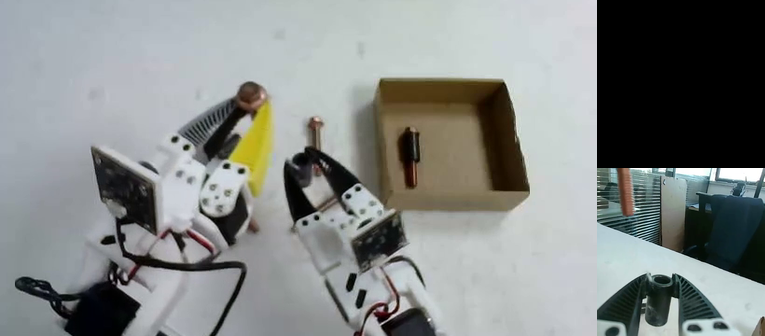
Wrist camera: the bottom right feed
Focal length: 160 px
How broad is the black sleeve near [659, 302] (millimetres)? Roughly 19 millimetres
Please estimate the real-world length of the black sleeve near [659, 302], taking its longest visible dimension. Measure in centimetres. Roughly 4.1 centimetres
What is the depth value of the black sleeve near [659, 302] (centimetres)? Roughly 12.1 centimetres
